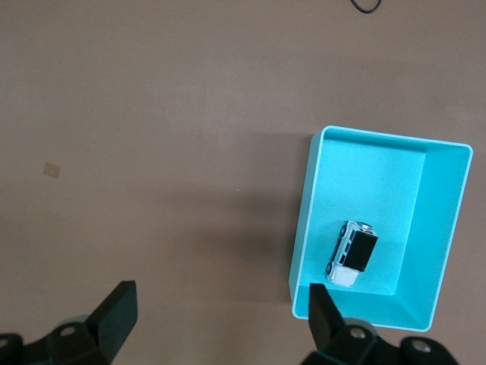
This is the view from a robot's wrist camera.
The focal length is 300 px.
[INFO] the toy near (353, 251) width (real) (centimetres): 5.9
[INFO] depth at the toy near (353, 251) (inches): 20.5
